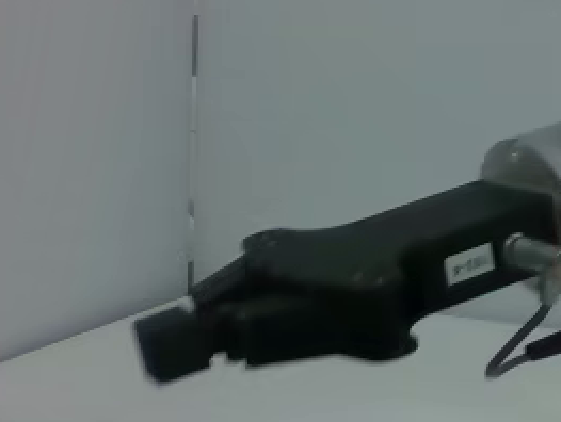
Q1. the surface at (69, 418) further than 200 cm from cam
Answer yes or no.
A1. no

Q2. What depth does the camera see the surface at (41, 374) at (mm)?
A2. I'd say 738 mm.

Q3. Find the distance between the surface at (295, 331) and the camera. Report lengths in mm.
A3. 408 mm, roughly.

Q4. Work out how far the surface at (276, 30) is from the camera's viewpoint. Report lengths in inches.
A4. The depth is 36.5 in.

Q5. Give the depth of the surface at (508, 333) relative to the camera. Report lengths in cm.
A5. Roughly 85.9 cm from the viewpoint.

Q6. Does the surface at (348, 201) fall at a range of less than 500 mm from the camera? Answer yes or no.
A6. no

